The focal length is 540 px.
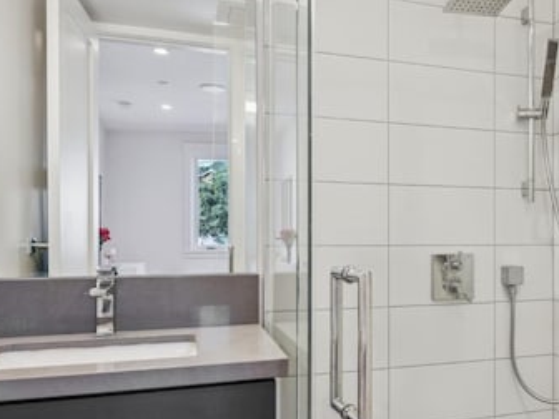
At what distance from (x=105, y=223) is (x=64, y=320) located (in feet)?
1.02

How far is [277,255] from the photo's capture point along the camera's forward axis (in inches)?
60.8

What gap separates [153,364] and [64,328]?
24.5 inches

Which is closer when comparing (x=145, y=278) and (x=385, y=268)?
(x=385, y=268)

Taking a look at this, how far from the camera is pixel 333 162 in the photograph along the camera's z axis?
59.8 inches

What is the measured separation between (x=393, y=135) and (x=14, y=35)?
1185 mm

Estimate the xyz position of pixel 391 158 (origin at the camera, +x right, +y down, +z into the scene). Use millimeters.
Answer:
(327, -146, 1548)

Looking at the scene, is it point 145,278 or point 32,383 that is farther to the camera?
point 145,278

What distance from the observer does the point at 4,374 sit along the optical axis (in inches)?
47.5

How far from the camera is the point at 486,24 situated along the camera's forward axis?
149 centimetres

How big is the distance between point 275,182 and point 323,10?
19.3 inches

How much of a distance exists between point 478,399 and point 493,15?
1.11 meters

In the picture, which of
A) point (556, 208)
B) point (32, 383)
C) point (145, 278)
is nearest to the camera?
point (32, 383)

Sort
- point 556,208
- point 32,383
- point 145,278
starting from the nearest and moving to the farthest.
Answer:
point 32,383 < point 556,208 < point 145,278

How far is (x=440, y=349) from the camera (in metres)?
1.50

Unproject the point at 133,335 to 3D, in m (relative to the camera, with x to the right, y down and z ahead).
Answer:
(-0.42, 0.38, 1.71)

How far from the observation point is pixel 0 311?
1.72 m

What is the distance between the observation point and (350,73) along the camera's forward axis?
1533 mm

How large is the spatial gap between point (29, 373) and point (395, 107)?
1.10m

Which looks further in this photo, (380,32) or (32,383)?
(380,32)

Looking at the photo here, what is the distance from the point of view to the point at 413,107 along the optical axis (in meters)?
1.54

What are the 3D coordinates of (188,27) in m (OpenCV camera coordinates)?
(-0.28, -0.59, 1.89)

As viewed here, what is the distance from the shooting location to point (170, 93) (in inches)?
73.1
